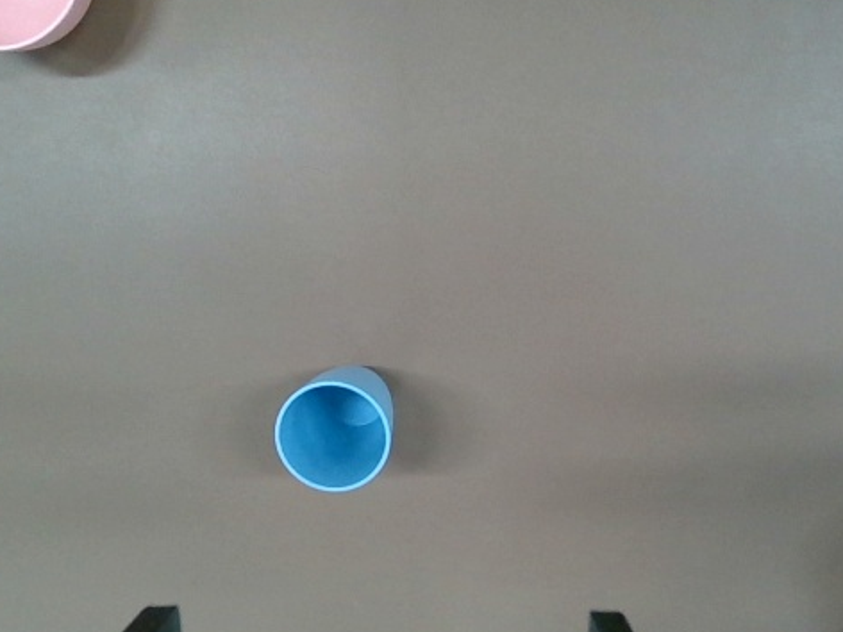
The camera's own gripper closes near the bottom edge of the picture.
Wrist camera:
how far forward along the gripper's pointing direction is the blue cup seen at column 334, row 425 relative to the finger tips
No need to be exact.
0.39 metres from the fingertips.
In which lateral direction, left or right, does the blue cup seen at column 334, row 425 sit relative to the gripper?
It's left for the blue cup seen at column 334, row 425.
